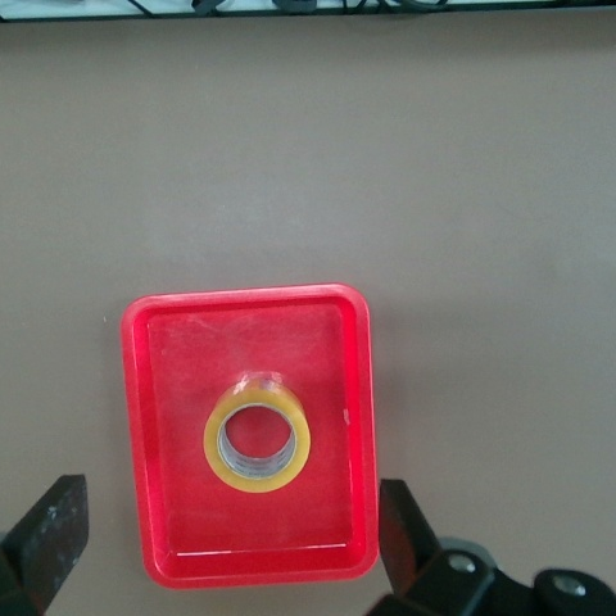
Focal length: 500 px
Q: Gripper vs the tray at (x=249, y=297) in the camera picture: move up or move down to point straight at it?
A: up
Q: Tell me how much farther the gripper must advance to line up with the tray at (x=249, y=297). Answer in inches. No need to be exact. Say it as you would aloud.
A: fifteen inches
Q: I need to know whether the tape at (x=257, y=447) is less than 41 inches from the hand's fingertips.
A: yes
